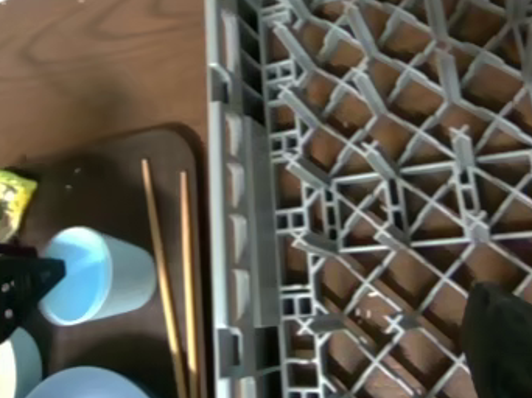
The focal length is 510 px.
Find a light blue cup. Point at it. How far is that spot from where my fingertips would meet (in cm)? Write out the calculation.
Where the fingertips would meet: at (218, 327), depth ≈ 9.5 cm
Light blue cup: at (106, 286), depth ≈ 39.1 cm
Ahead = object depth - fingertip depth = 39.1 - 9.5 = 29.6 cm
Right of the fingertips ≈ -8.8 cm
Down from the fingertips ≈ 7.7 cm
Distance = √(ahead² + right² + down²) = √(29.6² + (-8.8)² + 7.7²) = 31.8 cm
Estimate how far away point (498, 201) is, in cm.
34.9
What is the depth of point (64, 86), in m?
0.593
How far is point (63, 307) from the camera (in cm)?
40.3
